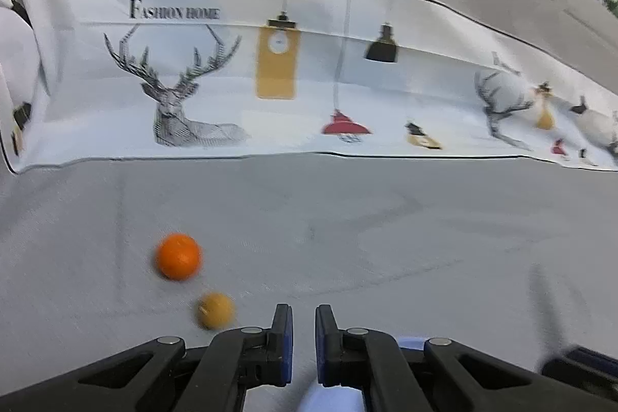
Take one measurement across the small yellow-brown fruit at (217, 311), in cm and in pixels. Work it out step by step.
True span ~ 2.9 cm
Edge pixels: (197, 310), (235, 313)
Span in the image = sqrt((235 - 197)**2 + (313 - 310)**2) = 38 px
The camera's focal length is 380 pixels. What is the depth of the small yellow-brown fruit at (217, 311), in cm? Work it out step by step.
Distance = focal length * true span / span in the image = 380 * 2.9 / 38 = 29.0 cm
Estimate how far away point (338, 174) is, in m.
0.471
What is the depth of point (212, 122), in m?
0.497
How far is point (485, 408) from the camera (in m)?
0.062
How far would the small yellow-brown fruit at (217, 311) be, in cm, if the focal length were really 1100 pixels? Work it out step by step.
Distance = focal length * true span / span in the image = 1100 * 2.9 / 38 = 83.9 cm
